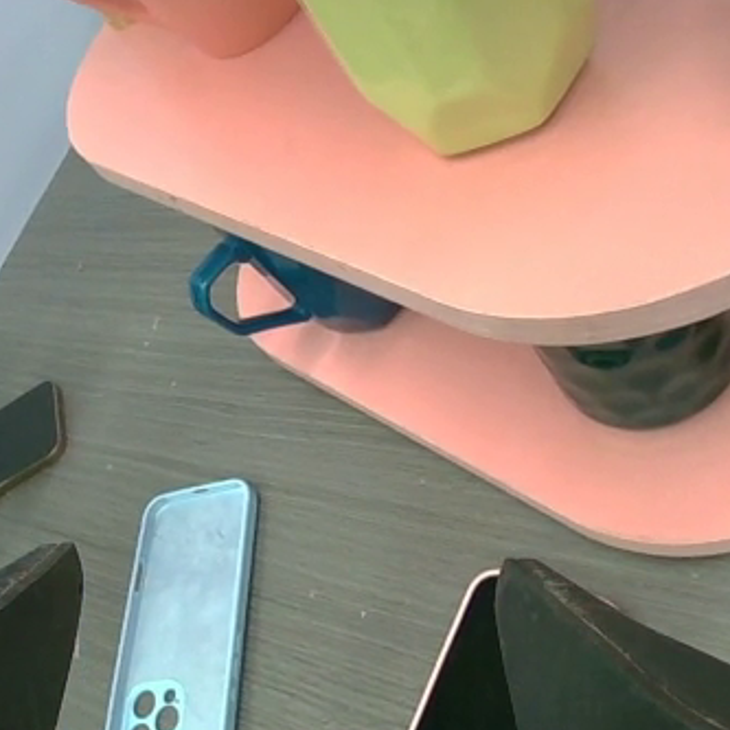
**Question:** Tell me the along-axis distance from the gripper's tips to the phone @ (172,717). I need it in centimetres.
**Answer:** 12 cm along the approach axis.

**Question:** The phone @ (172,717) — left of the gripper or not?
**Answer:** Yes

